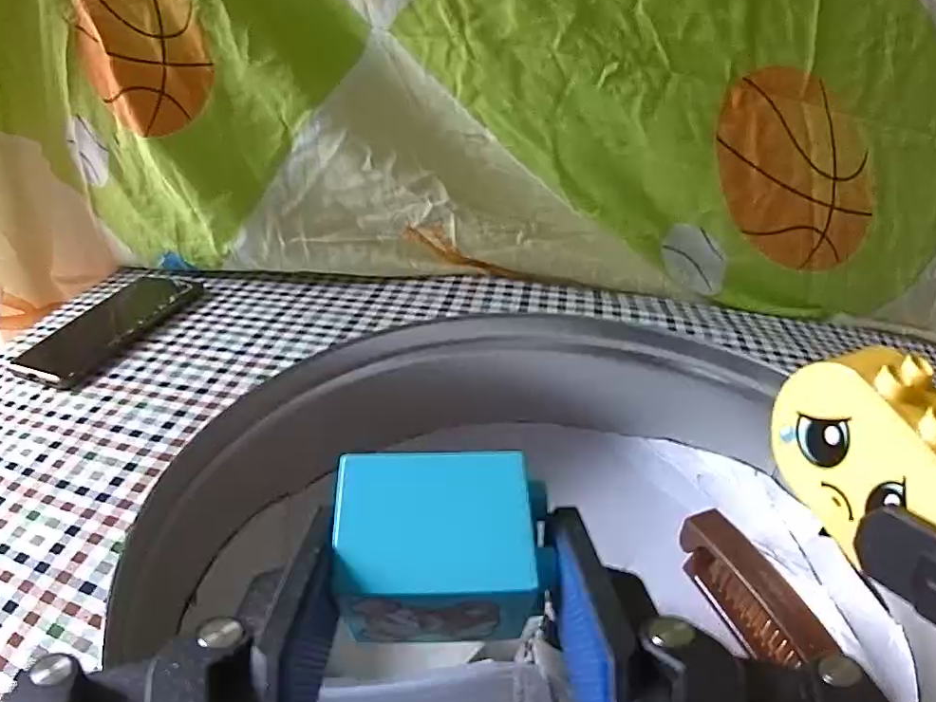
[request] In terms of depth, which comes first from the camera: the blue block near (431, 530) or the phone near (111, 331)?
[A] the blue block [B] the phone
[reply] [A]
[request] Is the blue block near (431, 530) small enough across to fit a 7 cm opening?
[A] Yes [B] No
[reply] [A]
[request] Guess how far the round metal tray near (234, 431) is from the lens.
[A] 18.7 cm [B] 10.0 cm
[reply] [A]
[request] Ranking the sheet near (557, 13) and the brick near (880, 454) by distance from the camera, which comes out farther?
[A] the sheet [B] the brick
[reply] [A]
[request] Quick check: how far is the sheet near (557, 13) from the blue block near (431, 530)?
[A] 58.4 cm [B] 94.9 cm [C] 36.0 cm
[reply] [C]
